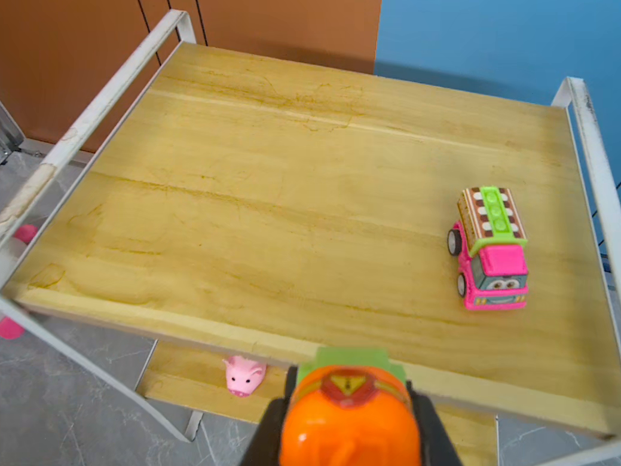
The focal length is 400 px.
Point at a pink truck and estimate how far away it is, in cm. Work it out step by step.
Position in the image: (485, 237)
Edge pixels: (448, 249), (523, 247)
Size in pixels = sqrt((523 - 448)**2 + (249 - 247)**2) = 75 px
Physical size ~ 3.7 cm
Distance = focal length * physical size / size in pixels = 400 * 3.7 / 75 = 19.7 cm
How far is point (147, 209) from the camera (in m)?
0.219
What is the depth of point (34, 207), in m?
0.203
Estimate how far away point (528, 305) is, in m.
0.200
